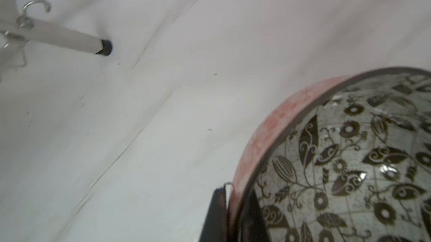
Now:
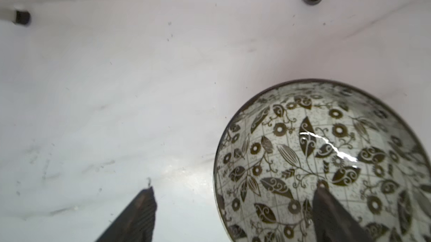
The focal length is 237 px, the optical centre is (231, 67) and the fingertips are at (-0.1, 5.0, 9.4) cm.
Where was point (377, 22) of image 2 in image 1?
[148, 47]
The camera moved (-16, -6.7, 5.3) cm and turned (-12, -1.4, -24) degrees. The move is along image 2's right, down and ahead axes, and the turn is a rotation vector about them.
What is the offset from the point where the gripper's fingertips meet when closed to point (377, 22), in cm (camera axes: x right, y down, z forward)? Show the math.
Match in image 1: (148, 47)
Lens distortion: small
Corrected for the turn = (148, 47) rotated by (12, 1.4, 24) degrees = (176, -36)
Disparity in x = 176 - 377 = -201 px
Pixels from centre = 176 - 231 = -55 px
Depth = (focal length * move right - pixels from centre * move ahead) / disparity = (237 * (-16) - (-55) * 5.3) / (-201) = (-3792 - (-291.5)) / (-201) = -3500.5 / (-201) = 17.4 cm
Right of the camera ~ 10.8 cm
Down from the camera ~ -3.1 cm
Offset = (right, down, depth) - fingertips = (10.8, -3.1, 17.4) - (-0.1, 5.0, 9.4) = (10.9, -8.1, 8.0) cm
Would closing now pinch that exact spot? no
